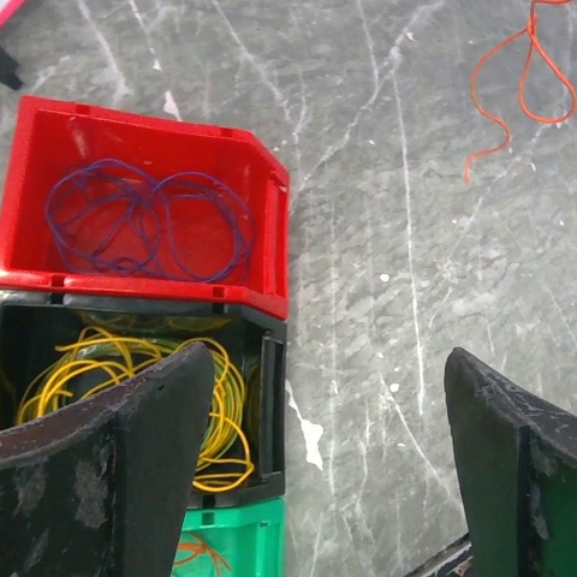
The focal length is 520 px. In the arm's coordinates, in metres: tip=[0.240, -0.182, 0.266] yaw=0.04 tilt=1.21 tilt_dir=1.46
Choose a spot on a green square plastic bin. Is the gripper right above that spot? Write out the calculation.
Green square plastic bin: at (255, 549)
Where the gripper would land: (212, 411)
Gap right in the image ≈ 0.029 m
Gap up in the image ≈ -0.089 m
Image right, in the arm's axes = (cos(yaw), sin(yaw)) = (cos(0.04), sin(0.04)) = (0.999, 0.040)
Image up, in the arm's axes = (-sin(yaw), cos(yaw)) = (-0.040, 0.999)
Move = gap right × image right + gap up × image up = 0.029 × (0.999, 0.040) + (-0.089) × (-0.040, 0.999) = (0.033, -0.088) m
New position = tip + move = (0.240, -0.182) + (0.033, -0.088) = (0.273, -0.270) m
Length of the move = √(0.033² + (-0.088)²) = 0.094 m
Lined up (within 0.02 m)? 0.094 ≥ 0.02, so no
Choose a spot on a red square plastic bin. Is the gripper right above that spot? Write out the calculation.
Red square plastic bin: at (71, 135)
Where the gripper would land: (212, 411)
Gap right in the image ≈ -0.112 m
Gap up in the image ≈ 0.163 m
Image right, in the arm's axes = (cos(yaw), sin(yaw)) = (cos(0.04), sin(0.04)) = (0.999, 0.040)
Image up, in the arm's axes = (-sin(yaw), cos(yaw)) = (-0.040, 0.999)
Move = gap right × image right + gap up × image up = -0.112 × (0.999, 0.040) + 0.163 × (-0.040, 0.999) = (-0.118, 0.158) m
New position = tip + move = (0.240, -0.182) + (-0.118, 0.158) = (0.122, -0.024) m
Length of the move = √((-0.118)² + 0.158²) = 0.197 m
Lined up (within 0.02 m)? 0.197 ≥ 0.02, so no
